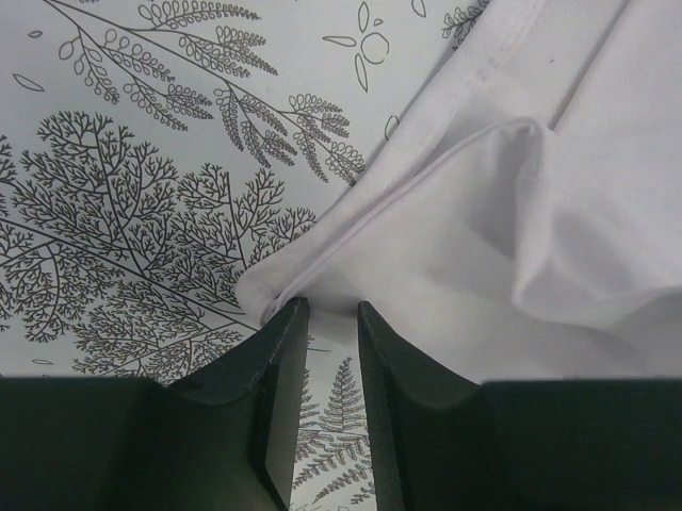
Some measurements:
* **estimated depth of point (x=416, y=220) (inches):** 6
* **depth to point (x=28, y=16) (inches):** 4
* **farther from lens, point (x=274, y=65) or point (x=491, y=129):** point (x=491, y=129)
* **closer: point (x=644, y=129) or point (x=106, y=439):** point (x=106, y=439)
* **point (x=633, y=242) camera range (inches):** 7
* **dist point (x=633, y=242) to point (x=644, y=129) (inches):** 2
